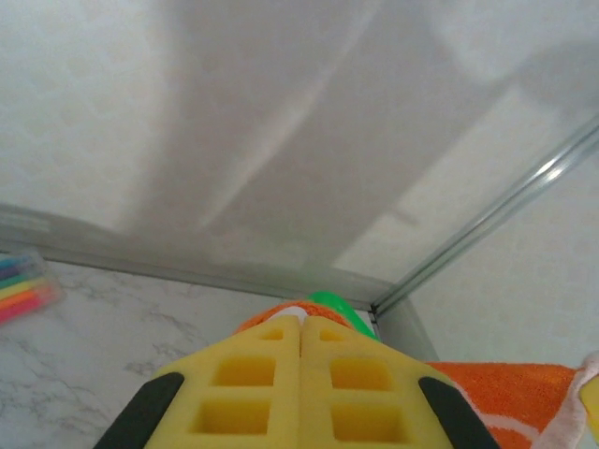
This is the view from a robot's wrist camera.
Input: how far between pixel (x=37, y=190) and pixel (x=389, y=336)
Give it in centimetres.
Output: 82.3
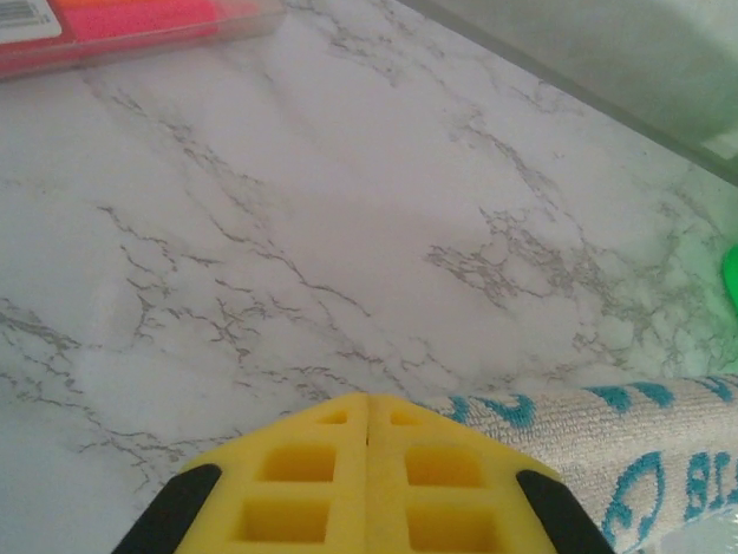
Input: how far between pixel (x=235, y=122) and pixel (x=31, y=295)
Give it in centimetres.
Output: 11.2
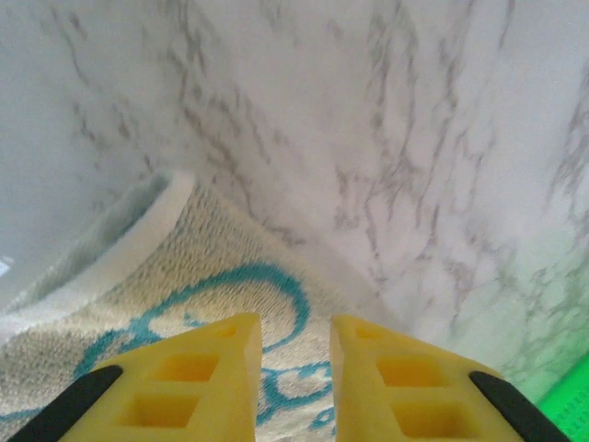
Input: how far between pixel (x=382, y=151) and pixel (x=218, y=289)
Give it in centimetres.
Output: 6.5
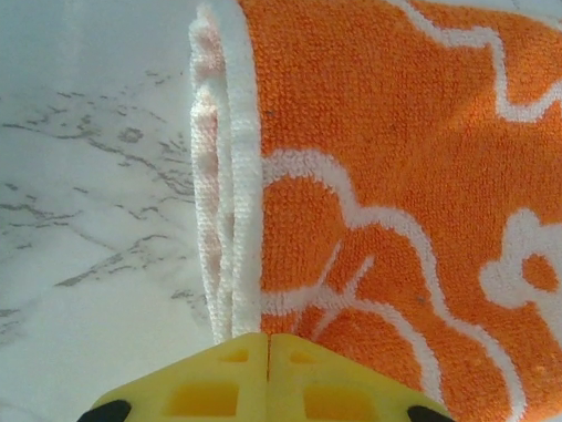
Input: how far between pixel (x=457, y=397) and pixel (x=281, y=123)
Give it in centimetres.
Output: 8.1
